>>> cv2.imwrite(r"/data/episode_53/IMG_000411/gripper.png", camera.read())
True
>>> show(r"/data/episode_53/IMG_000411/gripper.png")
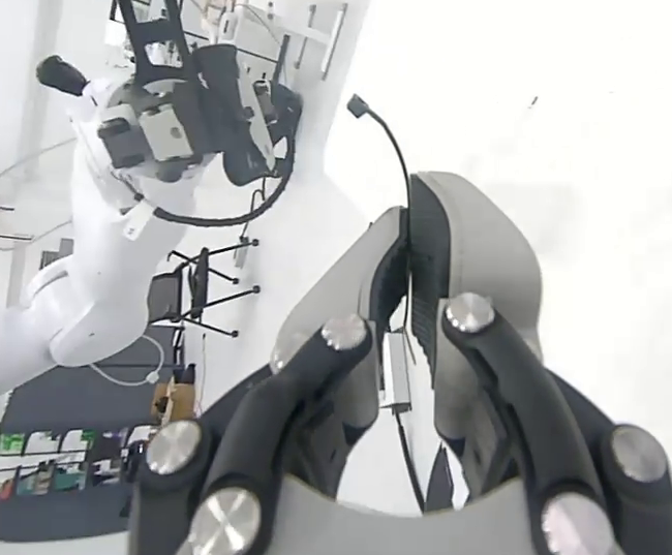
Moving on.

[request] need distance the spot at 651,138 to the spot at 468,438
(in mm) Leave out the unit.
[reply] 280
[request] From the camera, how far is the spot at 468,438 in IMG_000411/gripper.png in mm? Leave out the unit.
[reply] 92
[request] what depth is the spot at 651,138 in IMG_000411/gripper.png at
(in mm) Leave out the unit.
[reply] 266
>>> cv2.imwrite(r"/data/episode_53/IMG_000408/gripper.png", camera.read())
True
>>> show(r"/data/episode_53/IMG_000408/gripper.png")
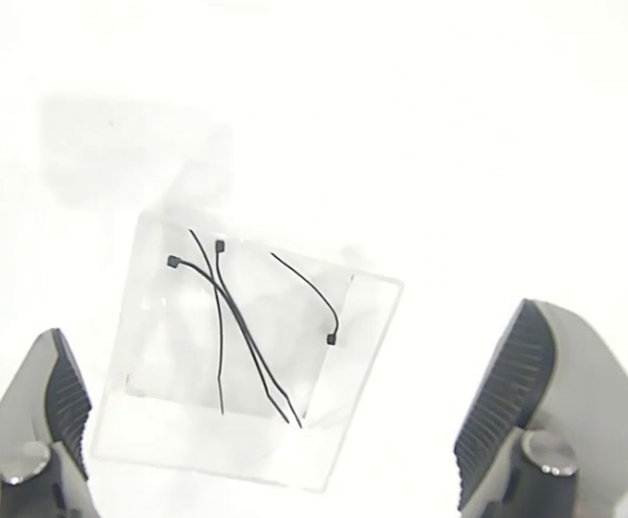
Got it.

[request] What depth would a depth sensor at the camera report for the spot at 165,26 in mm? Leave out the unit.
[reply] 162
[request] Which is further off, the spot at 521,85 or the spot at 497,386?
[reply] spot at 521,85
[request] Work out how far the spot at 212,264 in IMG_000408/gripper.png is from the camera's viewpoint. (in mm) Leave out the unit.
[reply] 184
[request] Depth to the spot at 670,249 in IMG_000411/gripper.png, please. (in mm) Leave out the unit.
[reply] 254
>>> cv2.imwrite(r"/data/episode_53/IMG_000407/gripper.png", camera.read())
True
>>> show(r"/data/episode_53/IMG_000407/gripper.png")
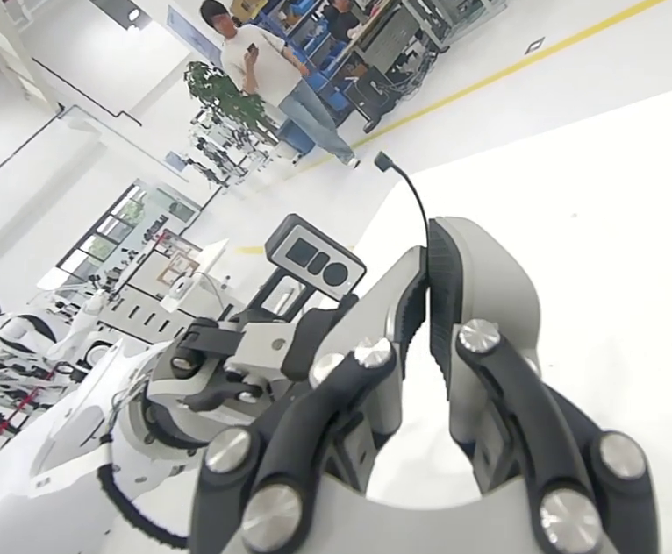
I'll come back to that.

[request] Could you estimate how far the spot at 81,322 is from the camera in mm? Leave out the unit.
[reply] 2761
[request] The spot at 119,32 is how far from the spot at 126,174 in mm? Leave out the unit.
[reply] 1936
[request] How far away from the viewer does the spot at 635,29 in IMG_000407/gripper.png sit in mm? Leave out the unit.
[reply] 1496
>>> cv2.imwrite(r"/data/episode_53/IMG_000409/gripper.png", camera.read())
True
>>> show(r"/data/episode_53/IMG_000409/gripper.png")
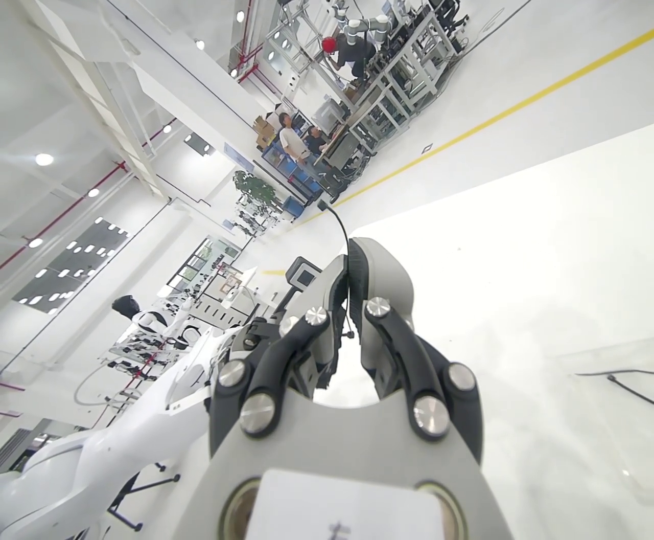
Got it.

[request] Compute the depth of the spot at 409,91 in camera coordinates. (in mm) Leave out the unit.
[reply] 3646
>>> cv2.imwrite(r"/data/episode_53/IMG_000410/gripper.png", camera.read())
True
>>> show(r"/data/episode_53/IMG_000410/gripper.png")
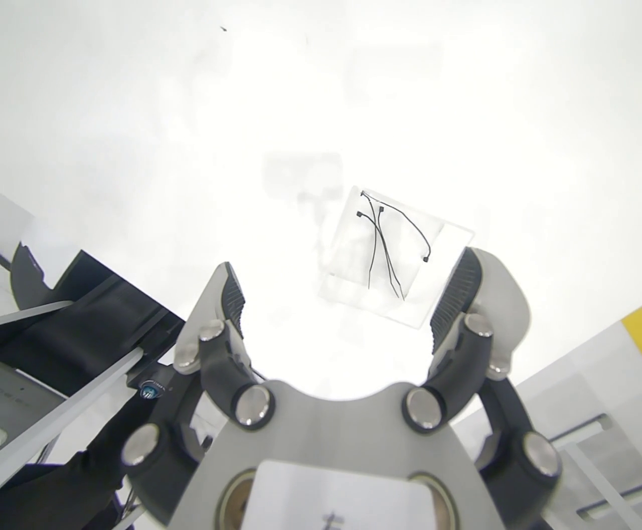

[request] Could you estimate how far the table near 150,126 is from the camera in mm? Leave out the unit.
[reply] 180
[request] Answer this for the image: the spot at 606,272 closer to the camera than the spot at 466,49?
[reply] Nope.
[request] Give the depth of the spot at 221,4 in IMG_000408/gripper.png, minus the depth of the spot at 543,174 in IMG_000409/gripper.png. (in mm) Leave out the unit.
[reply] -241
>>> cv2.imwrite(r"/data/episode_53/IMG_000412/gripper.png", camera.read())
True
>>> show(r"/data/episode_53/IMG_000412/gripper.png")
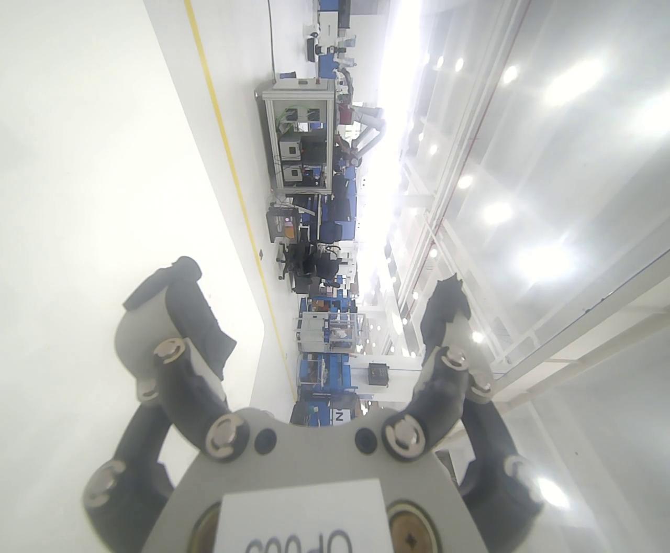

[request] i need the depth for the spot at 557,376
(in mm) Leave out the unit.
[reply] 3713
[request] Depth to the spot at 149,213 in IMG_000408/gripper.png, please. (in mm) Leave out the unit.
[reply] 174
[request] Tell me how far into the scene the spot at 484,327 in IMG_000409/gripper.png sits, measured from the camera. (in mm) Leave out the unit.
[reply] 325
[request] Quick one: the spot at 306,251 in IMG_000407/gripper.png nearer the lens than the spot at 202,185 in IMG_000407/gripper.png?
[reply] Yep.
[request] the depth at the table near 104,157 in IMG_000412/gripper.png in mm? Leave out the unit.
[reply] 273
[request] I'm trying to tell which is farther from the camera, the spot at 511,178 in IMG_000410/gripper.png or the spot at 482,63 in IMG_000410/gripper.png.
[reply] spot at 511,178 in IMG_000410/gripper.png
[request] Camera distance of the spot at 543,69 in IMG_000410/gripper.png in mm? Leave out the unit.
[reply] 169
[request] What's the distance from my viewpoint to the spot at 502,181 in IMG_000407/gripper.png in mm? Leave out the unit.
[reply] 553
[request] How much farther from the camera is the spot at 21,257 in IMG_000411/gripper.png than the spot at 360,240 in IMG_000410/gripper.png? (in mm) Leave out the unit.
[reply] 6495
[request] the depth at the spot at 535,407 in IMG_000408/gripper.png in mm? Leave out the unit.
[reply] 84
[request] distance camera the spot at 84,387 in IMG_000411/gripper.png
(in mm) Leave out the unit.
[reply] 4334
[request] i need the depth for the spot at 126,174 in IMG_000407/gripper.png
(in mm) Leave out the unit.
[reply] 6308
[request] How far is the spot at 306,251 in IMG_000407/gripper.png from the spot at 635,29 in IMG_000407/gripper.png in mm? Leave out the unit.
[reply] 2212
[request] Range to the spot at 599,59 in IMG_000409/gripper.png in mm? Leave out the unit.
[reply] 1419
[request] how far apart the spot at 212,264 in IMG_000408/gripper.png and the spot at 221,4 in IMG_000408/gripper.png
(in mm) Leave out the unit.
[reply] 96
